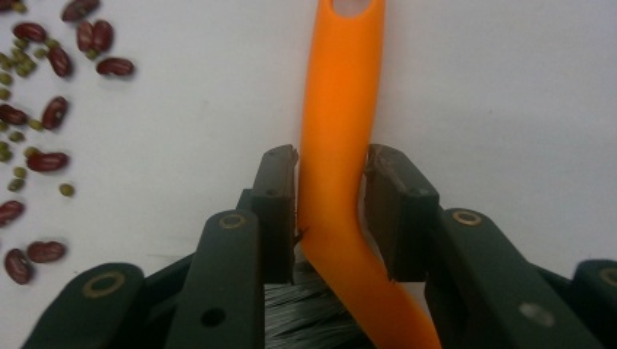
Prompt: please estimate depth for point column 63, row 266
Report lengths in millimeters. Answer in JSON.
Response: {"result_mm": 123}

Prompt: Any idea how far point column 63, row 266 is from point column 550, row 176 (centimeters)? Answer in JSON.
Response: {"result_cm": 18.1}

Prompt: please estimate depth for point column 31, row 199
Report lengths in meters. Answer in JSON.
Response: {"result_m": 0.130}

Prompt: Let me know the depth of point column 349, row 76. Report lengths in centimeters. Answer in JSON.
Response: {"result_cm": 9.0}

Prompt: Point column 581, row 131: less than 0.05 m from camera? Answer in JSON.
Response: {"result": false}

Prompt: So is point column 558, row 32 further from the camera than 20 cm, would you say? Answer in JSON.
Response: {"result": false}

